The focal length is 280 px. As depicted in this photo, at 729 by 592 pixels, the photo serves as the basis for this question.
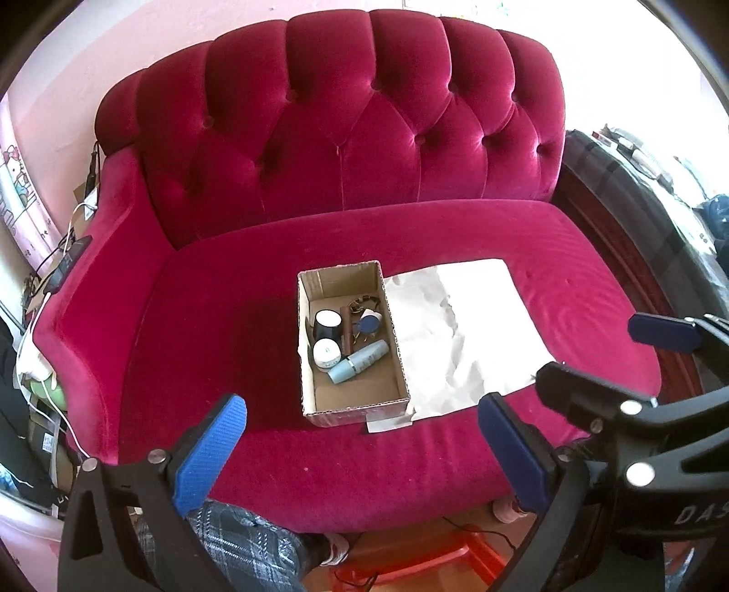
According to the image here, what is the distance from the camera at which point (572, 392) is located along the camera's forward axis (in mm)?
75

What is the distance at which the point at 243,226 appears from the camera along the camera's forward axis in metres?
0.59

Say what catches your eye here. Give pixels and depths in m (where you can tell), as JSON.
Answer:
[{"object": "round blue tag", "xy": [368, 324], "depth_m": 0.377}, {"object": "white jar", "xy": [326, 353], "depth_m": 0.354}, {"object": "pale blue bottle", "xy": [358, 362], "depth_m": 0.355}, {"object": "cardboard box", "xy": [315, 401]}, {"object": "brown stick", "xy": [346, 330], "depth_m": 0.385}]

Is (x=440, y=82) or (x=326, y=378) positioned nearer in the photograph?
(x=326, y=378)

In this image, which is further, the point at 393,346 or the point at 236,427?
the point at 393,346

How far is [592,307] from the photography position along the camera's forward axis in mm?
407

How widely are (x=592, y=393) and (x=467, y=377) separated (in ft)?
0.99

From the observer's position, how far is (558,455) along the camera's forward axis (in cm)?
6.4

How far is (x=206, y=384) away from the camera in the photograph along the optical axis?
0.36m

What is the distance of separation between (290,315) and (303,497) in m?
0.27

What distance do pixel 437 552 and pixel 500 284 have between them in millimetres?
555

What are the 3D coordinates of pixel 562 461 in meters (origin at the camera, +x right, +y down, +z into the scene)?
(0.062, 0.044, 0.061)

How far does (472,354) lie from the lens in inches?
14.75

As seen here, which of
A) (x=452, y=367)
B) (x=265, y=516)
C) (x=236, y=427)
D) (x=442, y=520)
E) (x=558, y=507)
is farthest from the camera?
(x=442, y=520)

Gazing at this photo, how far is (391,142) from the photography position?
50.4 centimetres

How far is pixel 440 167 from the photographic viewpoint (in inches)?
21.80

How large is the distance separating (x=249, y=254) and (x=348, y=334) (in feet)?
0.94

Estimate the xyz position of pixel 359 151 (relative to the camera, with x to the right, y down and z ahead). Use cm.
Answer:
(0.2, -33.9, 51.1)
